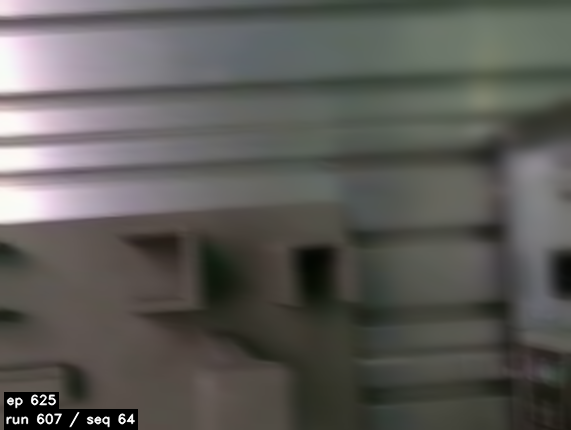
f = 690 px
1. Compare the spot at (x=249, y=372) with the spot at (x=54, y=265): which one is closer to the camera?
the spot at (x=249, y=372)
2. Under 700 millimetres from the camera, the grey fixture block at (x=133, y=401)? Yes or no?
yes
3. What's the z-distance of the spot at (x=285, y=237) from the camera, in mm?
roughly 343 millimetres
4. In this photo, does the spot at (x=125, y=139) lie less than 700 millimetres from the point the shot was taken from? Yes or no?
yes
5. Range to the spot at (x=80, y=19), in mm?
roughly 343 millimetres
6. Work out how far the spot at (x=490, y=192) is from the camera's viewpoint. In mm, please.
roughly 368 millimetres
